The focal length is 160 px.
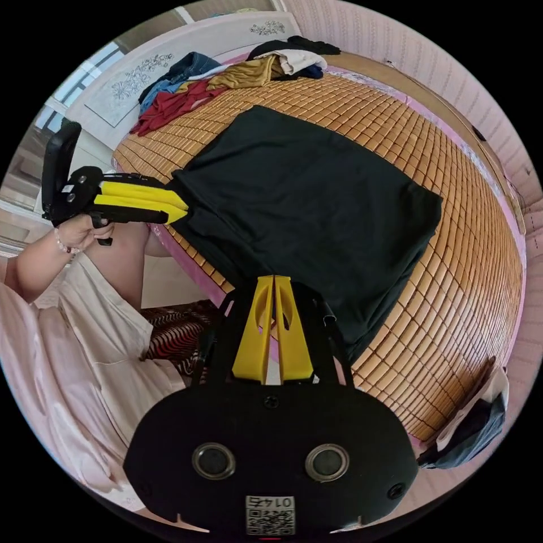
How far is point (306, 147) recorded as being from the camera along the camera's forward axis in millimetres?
190

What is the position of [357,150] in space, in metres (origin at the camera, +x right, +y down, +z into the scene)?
(0.131, -0.193, 0.176)

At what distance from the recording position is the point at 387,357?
0.158 metres

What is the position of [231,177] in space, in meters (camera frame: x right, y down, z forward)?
(-0.062, -0.148, 0.205)

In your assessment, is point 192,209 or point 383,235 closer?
point 383,235

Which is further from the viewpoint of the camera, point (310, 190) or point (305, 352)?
point (310, 190)

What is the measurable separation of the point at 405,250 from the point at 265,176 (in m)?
0.207

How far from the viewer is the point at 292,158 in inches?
7.60

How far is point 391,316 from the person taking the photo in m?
0.162

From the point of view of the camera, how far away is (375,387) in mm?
156

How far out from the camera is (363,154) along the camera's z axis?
0.174 m

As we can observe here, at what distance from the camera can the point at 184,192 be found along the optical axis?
216 mm

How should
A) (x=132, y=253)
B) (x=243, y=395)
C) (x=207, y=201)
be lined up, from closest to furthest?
(x=243, y=395) → (x=207, y=201) → (x=132, y=253)

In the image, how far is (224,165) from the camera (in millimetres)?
208

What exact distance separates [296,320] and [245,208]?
16.9cm

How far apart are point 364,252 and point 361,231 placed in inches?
1.03

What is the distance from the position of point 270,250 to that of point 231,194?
101mm

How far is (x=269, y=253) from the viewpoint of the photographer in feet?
0.613

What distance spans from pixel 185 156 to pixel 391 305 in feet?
1.434

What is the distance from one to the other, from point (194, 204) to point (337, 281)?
22.6 centimetres

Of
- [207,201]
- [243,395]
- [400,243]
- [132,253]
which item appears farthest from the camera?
[132,253]

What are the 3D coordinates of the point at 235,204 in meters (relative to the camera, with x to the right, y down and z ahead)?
(-0.050, -0.098, 0.199)
